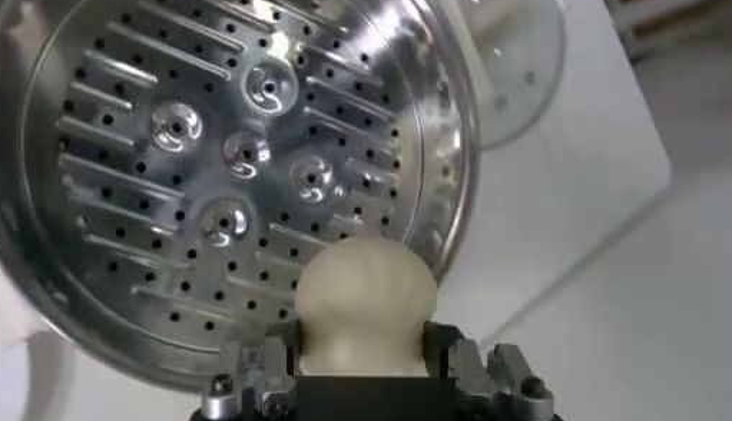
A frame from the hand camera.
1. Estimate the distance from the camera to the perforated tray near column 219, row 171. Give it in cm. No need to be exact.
31
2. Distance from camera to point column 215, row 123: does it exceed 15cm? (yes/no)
Yes.
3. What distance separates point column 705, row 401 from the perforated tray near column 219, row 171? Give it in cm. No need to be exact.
45
